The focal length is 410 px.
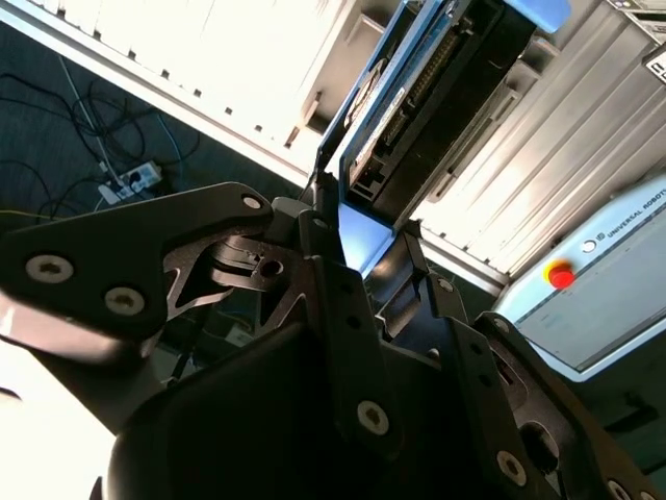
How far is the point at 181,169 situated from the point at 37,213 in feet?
1.956

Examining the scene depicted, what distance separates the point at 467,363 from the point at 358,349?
0.027 meters

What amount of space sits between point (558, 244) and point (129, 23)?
574 mm

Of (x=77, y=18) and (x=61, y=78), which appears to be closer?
(x=77, y=18)

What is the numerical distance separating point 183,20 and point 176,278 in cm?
44.5

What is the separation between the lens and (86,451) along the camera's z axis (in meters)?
0.063

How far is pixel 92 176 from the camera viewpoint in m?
1.417

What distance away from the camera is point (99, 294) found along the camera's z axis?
0.217 feet

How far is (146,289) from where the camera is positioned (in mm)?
71

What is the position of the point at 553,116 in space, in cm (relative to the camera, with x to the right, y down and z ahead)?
(25.7, -15.3, 47.3)

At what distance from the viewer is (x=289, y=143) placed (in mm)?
506

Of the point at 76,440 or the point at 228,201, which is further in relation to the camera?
the point at 228,201

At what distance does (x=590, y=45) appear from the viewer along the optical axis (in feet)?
1.425

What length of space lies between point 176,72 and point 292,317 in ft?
1.510

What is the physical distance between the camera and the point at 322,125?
1.548ft

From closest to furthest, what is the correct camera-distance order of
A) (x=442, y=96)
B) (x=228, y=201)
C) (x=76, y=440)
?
1. (x=76, y=440)
2. (x=228, y=201)
3. (x=442, y=96)

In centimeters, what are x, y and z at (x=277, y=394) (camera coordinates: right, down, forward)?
(-0.9, 2.5, 6.9)

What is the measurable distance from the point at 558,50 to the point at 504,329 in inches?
15.60

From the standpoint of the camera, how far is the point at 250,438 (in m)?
0.060

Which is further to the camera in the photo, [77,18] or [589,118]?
[589,118]

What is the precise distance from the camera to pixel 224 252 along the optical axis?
0.343 ft

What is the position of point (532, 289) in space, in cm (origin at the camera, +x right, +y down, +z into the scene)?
(27.3, 5.6, 55.6)

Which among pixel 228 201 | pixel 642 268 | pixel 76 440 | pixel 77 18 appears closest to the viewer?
pixel 76 440
